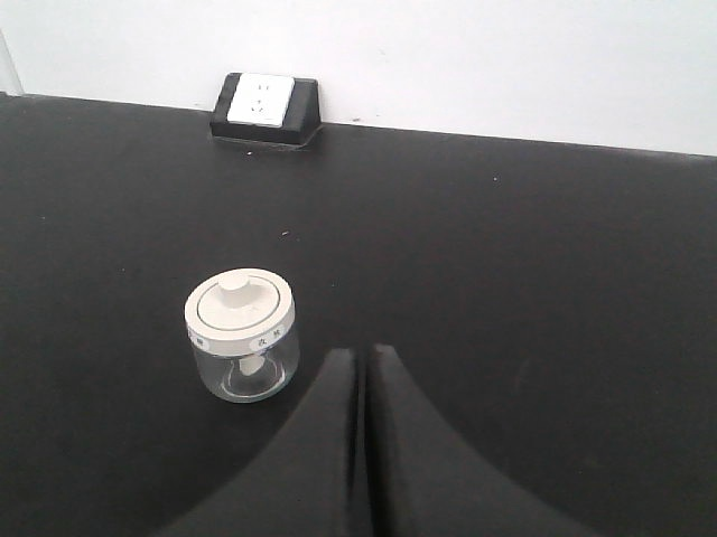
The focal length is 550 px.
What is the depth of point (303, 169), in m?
0.748
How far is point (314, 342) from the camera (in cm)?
48.8
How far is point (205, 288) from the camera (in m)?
0.424
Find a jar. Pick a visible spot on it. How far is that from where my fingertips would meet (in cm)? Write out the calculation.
Where the fingertips would meet: at (358, 387), depth ≈ 12.0 cm
Jar: at (240, 312), depth ≈ 39.8 cm
Ahead = object depth − fingertip depth = 39.8 − 12.0 = 27.8 cm
Right of the fingertips ≈ -8.5 cm
Down from the fingertips ≈ 1.5 cm
Total distance = √(ahead² + right² + down²) = √(27.8² + (-8.5)² + 1.5²) = 29.1 cm
